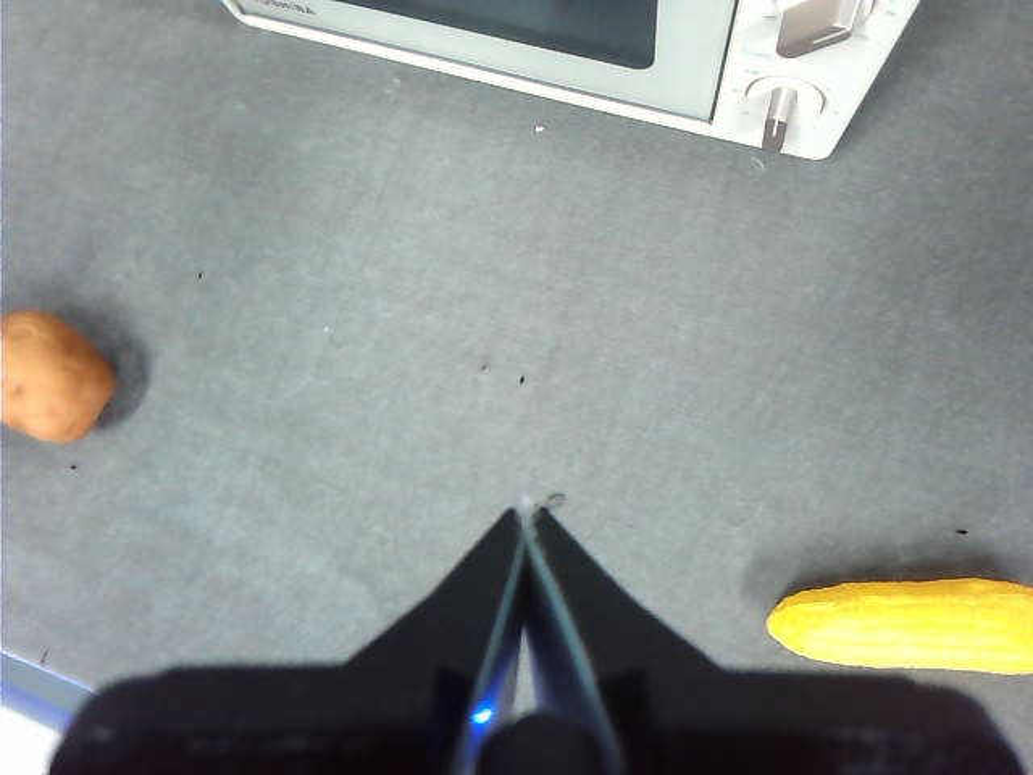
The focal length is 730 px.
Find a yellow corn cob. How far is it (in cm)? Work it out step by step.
Location: (904, 627)
Edge pixels: (899, 582), (899, 667)
Size in pixels = 667 − 582 = 85 px
True size ≈ 4.0 cm
Distance from the camera = focal length × true size ÷ size in pixels = 730 × 4.0 ÷ 85 = 34.4 cm
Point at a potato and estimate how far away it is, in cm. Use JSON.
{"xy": [54, 375], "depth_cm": 41.1}
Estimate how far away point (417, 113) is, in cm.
46.1
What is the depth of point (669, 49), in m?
0.35
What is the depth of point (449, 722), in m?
0.06
